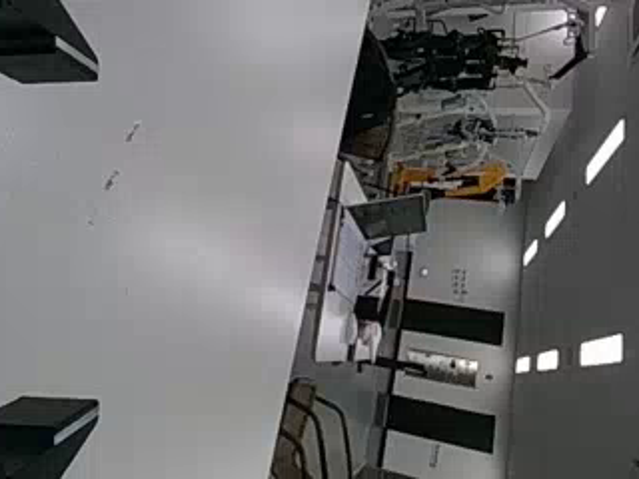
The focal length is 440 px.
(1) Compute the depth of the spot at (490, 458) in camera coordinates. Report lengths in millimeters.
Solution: 7533 millimeters
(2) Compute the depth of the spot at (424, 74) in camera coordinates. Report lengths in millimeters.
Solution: 3268 millimeters
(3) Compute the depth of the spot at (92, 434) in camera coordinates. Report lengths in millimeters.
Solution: 283 millimeters
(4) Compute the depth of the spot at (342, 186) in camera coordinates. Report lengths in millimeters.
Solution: 1291 millimeters
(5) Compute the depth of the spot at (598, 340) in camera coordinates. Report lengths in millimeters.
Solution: 4810 millimeters
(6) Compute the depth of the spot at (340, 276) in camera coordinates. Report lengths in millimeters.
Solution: 1321 millimeters
